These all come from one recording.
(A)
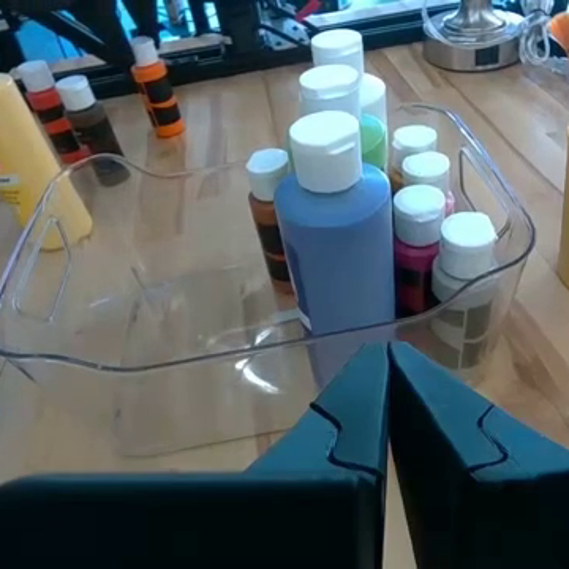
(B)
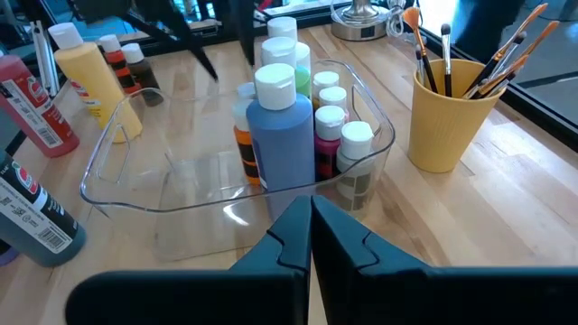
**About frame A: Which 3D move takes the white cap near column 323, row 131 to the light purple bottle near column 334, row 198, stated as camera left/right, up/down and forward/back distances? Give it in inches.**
right by 0.2; down by 0.9; forward by 0.5

